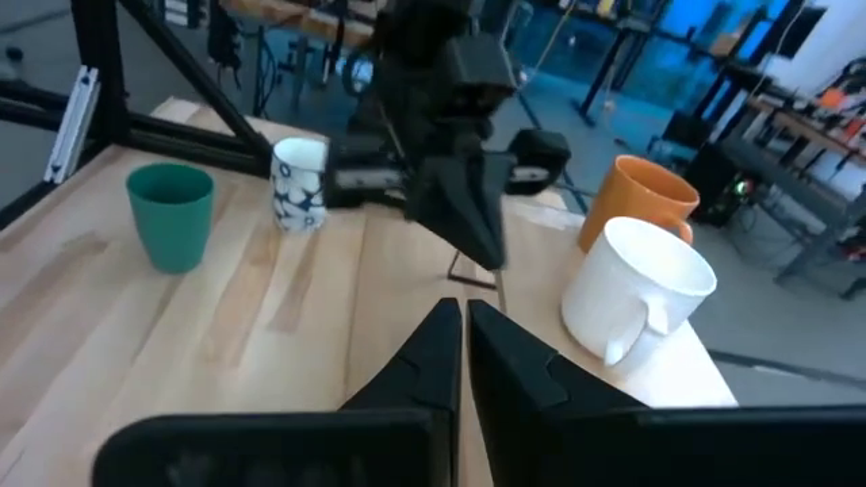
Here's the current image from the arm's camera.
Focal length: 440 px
### Can u tell how long the dark green cup at [169, 188] is
Roughly is fine.
5 inches

### Kindly provide the distance between the dark green cup at [169, 188] and the orange mug at [644, 194]. Roughly is fine.
19 inches

